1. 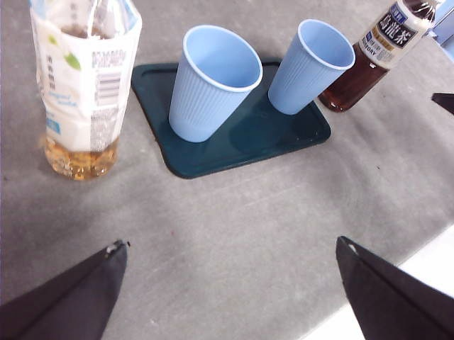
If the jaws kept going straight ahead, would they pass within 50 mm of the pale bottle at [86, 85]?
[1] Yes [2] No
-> 2
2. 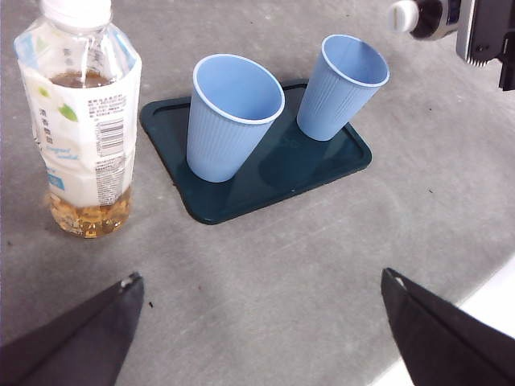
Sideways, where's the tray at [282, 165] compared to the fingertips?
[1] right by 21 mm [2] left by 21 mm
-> 1
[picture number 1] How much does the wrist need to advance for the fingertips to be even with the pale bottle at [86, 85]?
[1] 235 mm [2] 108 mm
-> 2
